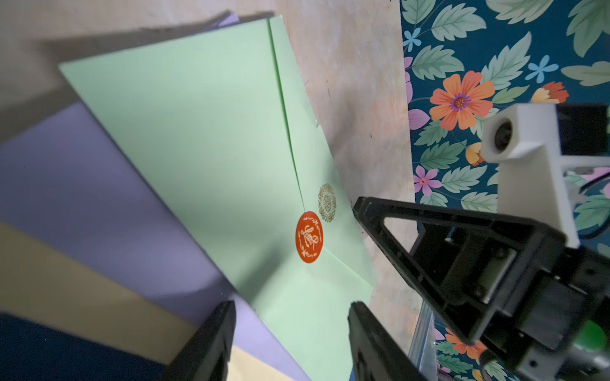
(1) If the light green envelope were pushed to the left in the image, would it end up nearer the photo's centre?
Solution: no
(2) Splitting the image down the middle and listing items per half, on which half's list, right or left, does the light green envelope not appear?
Solution: right
